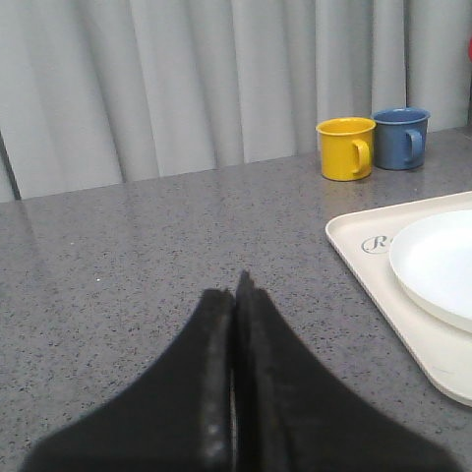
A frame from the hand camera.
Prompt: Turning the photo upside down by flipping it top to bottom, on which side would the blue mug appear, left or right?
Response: Right.

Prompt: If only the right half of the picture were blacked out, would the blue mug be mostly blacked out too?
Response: Yes.

